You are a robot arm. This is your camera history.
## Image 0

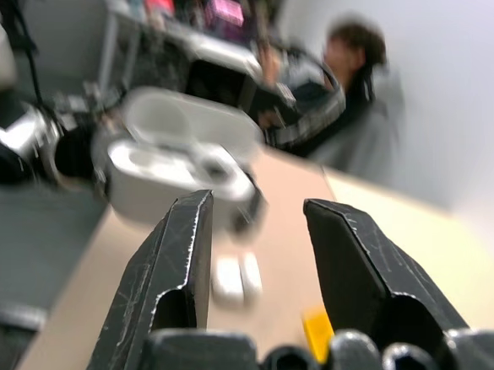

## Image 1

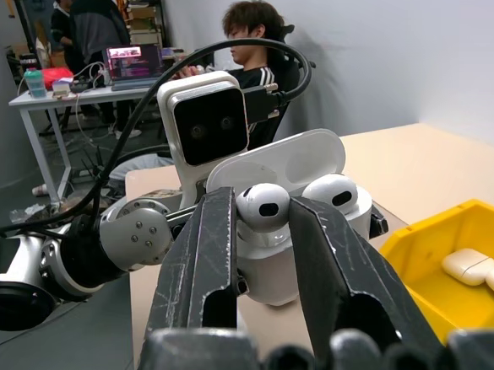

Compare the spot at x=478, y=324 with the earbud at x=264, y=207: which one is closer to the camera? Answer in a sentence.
The earbud at x=264, y=207 is nearer the lens.
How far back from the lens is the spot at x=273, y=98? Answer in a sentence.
It's roughly 0.206 meters from the lens.
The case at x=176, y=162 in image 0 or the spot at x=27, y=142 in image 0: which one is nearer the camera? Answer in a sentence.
The case at x=176, y=162 in image 0 is nearer.
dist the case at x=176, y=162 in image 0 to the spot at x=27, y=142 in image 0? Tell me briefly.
Around 0.208 meters, point to point.
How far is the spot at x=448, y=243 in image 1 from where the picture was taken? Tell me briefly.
0.374 meters.
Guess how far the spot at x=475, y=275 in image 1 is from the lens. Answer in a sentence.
The depth is 0.355 meters.
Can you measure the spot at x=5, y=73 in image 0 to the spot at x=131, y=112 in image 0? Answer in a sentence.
My estimate is 0.192 meters.
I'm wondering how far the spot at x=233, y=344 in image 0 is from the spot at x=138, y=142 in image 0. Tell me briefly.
Around 0.137 meters, point to point.
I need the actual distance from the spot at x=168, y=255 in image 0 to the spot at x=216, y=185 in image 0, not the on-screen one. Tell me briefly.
About 0.093 meters apart.
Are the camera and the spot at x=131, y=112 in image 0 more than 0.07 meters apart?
yes
